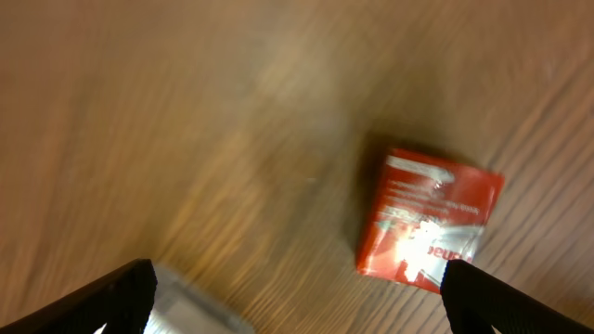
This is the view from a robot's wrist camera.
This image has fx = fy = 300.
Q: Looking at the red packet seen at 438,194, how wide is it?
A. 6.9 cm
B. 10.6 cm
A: A
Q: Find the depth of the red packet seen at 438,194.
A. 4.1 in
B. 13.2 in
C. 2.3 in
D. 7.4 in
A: D
